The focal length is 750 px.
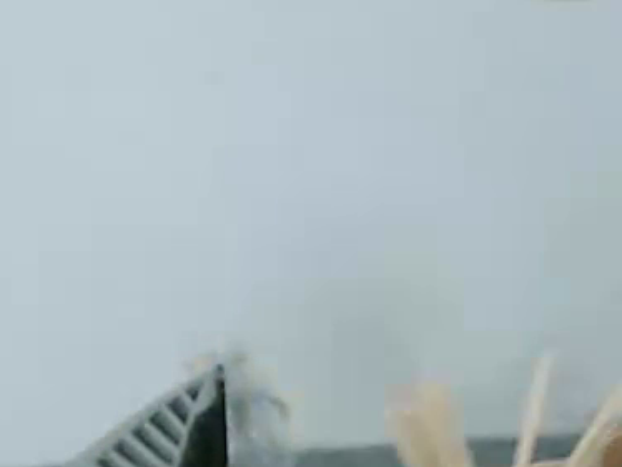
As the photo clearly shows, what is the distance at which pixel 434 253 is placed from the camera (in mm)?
490

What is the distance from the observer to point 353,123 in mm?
434

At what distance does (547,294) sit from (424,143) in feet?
0.500

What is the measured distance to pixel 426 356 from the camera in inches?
21.23

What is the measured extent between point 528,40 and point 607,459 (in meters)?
0.223

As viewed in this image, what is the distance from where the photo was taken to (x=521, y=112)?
44.0 cm

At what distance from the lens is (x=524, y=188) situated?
1.536 feet

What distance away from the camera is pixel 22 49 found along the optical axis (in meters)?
0.393

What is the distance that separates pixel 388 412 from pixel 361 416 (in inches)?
0.80

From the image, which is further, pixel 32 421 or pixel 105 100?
pixel 32 421

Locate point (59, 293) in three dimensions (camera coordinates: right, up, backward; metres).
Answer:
(-0.163, -0.039, -0.483)

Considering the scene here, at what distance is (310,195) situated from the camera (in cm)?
45.8

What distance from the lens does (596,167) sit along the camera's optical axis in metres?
0.464

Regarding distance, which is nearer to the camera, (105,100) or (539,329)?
(105,100)

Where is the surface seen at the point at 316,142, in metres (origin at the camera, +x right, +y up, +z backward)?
(0.003, 0.053, -0.439)

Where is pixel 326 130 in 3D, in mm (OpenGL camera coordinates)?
(9, 59, -434)

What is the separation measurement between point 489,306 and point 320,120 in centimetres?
18.7

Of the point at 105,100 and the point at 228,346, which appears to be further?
the point at 228,346

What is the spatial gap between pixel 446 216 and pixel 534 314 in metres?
0.110

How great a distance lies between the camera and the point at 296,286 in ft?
1.626

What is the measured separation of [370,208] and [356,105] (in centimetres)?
7.0
